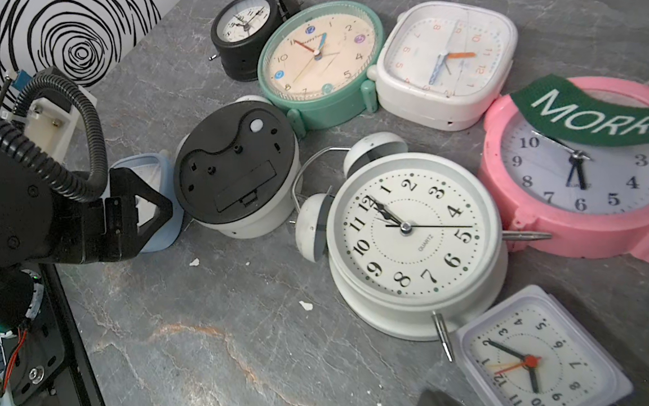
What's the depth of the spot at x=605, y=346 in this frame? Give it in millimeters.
261 millimeters

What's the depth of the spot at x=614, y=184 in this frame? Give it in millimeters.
273 millimeters

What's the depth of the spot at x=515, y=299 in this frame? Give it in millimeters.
252 millimeters

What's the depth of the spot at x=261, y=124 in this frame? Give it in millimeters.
331 millimeters

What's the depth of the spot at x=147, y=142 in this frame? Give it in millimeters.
435 millimeters

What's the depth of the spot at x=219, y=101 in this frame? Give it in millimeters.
432 millimeters

